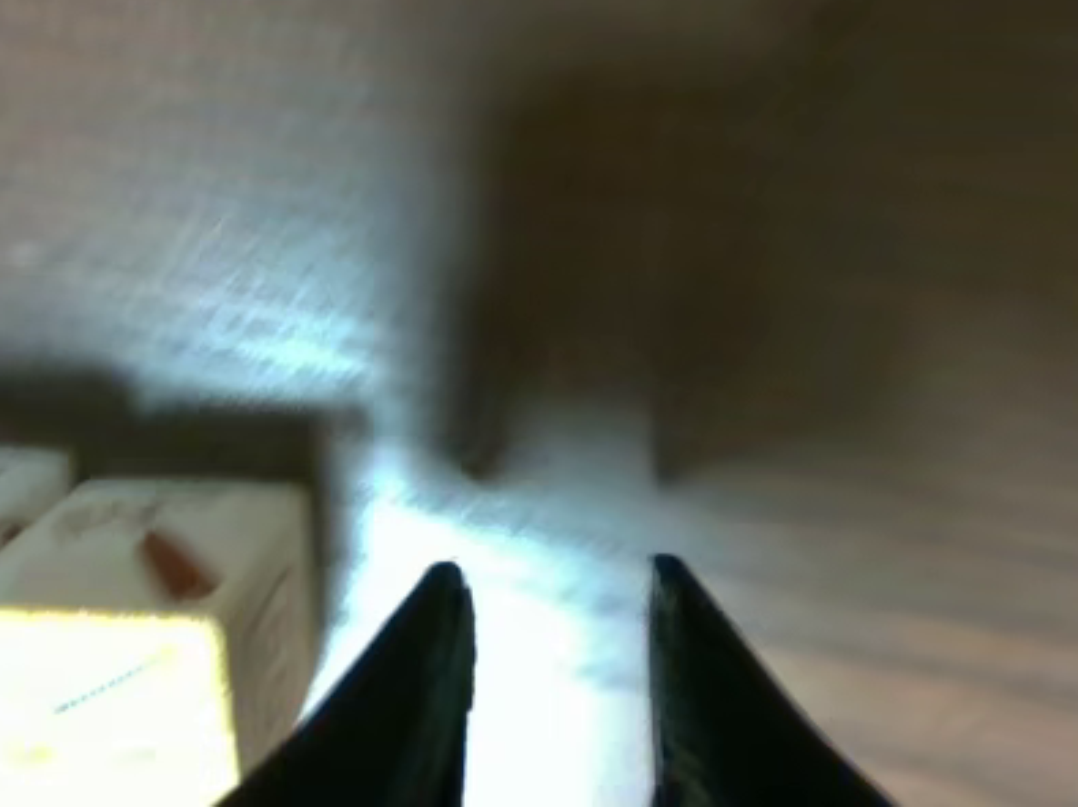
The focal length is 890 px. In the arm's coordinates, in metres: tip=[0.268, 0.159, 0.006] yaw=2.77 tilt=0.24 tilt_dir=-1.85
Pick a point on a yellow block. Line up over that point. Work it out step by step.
Yellow block: pixel (85, 677)
Where the gripper would land: (542, 559)
Gap right in the image: about -0.043 m
Gap up in the image: about 0.002 m
Image right, in the arm's axes = (cos(yaw), sin(yaw)) = (cos(2.77), sin(2.77)) = (-0.932, 0.363)
Image up, in the arm's axes = (-sin(yaw), cos(yaw)) = (-0.363, -0.932)
Move = gap right * image right + gap up * image up = -0.043 * (-0.932, 0.363) + 0.002 * (-0.363, -0.932) = (0.039, -0.017) m
Target = tip + move = (0.268, 0.159) + (0.039, -0.017) = (0.307, 0.142) m
Distance to move = sqrt(0.039^2 + (-0.017)^2) = 0.043 m
Lined up before the move (within 0.02 m)? 0.043 >= 0.02, so no
